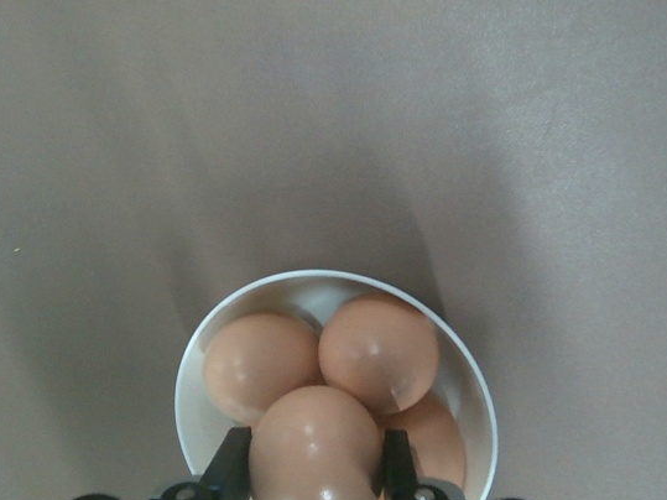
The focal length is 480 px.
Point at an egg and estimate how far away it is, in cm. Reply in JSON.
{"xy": [317, 441], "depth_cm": 13.7}
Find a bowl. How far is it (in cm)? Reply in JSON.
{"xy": [308, 293], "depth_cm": 18.6}
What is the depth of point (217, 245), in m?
0.210
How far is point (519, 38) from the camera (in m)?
0.168
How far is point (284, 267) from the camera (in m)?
0.206
